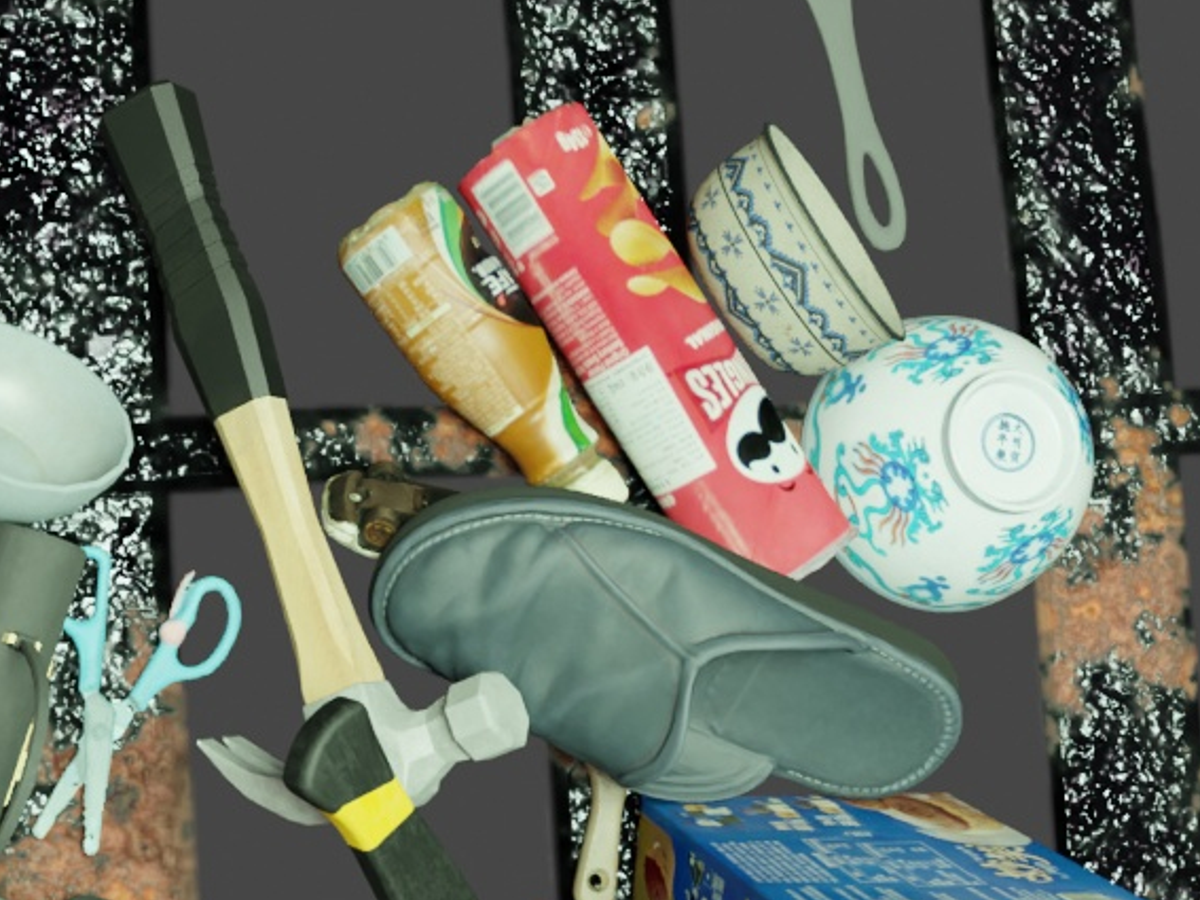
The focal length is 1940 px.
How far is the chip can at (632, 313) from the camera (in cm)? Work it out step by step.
Opposite edges: (514, 129), (798, 579)
True size parallel to the image plane ≈ 24.0 cm
Apparent size = sqrt((798 - 514)^2 + (579 - 129)^2) = 532 px
Distance from the camera = focal length * true size / apparent size = 1940 * 24.0 / 532 = 87.5 cm
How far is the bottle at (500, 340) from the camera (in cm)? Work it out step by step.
Opposite edges: (414, 185), (629, 501)
True size parallel to the image plane ≈ 17.0 cm
Apparent size = sqrt((629 - 414)^2 + (501 - 185)^2) = 382 px
Distance from the camera = focal length * true size / apparent size = 1940 * 17.0 / 382 = 86.3 cm
